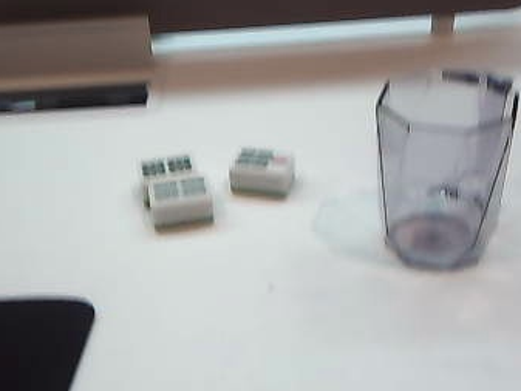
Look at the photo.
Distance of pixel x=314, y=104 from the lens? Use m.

0.66 m

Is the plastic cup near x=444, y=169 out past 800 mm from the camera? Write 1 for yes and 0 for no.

0

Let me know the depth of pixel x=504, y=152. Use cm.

42 cm

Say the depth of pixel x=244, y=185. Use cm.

53 cm

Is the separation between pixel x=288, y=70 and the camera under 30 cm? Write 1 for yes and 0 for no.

0

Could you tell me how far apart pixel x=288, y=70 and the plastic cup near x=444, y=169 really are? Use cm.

35 cm

